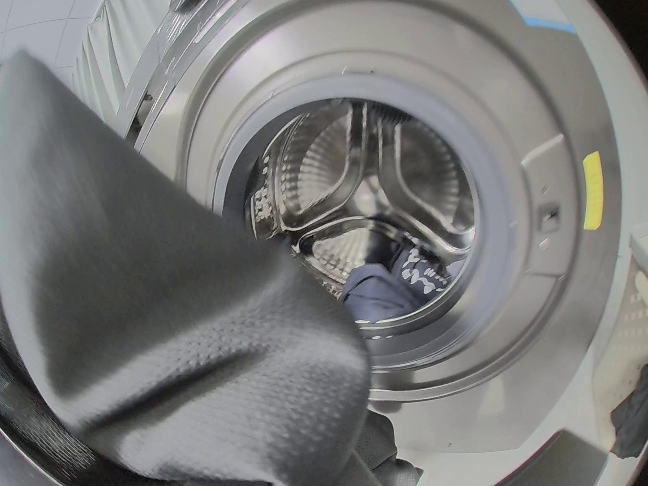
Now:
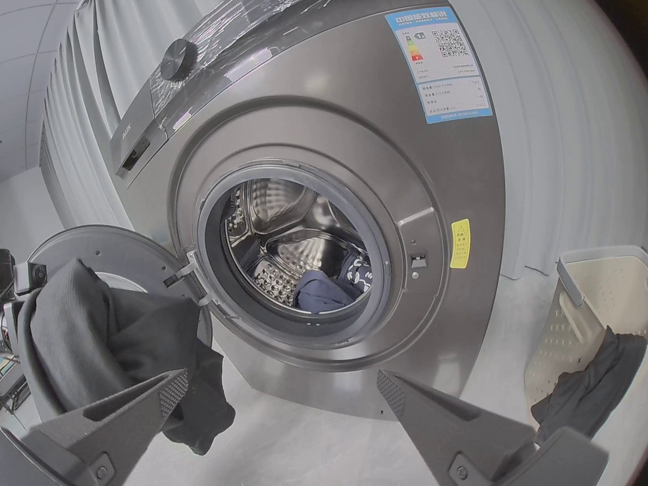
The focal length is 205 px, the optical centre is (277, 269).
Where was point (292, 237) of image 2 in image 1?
[329, 231]
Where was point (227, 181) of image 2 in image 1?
[256, 117]
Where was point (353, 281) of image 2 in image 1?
[409, 281]
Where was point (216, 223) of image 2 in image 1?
[239, 197]
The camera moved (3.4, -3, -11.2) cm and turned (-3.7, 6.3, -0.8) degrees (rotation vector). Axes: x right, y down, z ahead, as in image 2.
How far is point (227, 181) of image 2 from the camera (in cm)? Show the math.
Match in image 1: (256, 117)
Lens distortion: too large to triangulate
Estimated depth ≈ 25.9 cm
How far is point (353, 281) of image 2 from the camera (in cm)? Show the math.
Match in image 1: (409, 281)
Lens distortion: too large to triangulate
Estimated depth ≈ 52.8 cm
